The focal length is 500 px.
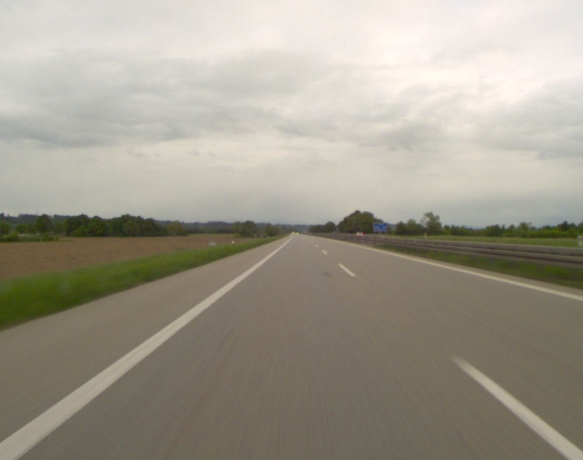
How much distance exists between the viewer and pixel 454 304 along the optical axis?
10.7 m

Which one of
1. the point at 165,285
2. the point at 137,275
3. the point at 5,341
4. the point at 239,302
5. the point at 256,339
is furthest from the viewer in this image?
the point at 137,275

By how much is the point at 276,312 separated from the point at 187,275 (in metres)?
11.0

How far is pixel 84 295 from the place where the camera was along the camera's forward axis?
1280cm

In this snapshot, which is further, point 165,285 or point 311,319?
point 165,285

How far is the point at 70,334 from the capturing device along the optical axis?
28.4 feet

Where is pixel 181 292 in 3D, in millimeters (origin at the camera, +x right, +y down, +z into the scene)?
(-3198, 1828, 14605)

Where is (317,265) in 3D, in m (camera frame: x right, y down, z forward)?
(1.27, 1.71, 23.84)

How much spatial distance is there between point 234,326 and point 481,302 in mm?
5432

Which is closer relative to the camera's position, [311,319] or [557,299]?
[311,319]

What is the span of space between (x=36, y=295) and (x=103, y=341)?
12.4 ft

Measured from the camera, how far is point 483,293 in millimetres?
12142

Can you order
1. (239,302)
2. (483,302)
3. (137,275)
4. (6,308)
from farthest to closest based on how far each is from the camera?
(137,275) > (239,302) > (483,302) > (6,308)

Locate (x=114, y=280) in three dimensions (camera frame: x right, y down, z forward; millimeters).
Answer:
(-5644, 1609, 16061)

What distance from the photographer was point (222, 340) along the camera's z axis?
7.87 metres

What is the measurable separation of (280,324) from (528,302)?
222 inches

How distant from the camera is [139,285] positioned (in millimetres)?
16572

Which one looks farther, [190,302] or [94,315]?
[190,302]

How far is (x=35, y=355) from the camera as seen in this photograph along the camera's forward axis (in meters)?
7.31

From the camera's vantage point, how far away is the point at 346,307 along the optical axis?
10.8m

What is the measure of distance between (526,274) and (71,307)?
1315cm

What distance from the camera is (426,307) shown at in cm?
1042

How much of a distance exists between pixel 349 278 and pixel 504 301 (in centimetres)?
678
